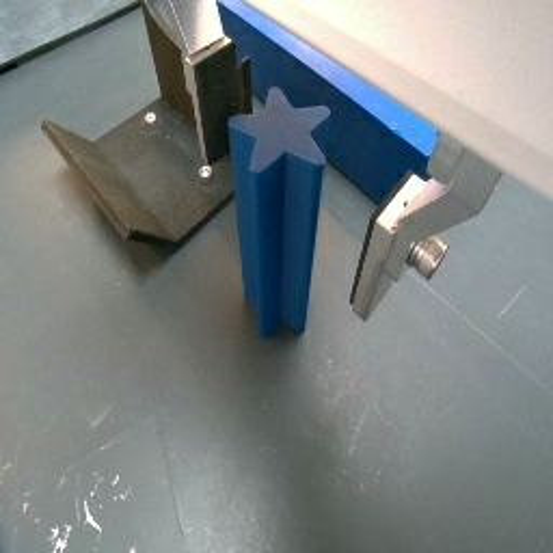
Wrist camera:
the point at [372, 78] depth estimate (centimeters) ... 7.3
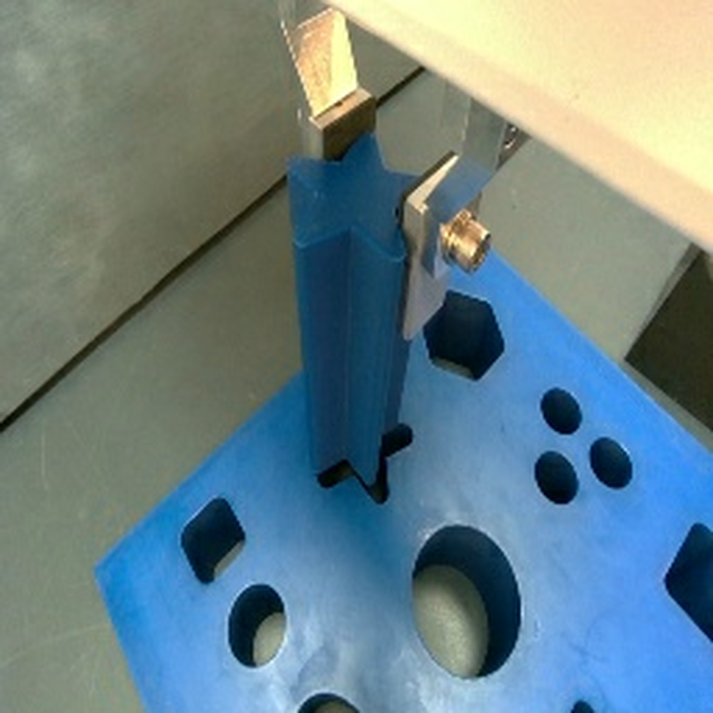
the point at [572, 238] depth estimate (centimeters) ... 32.0
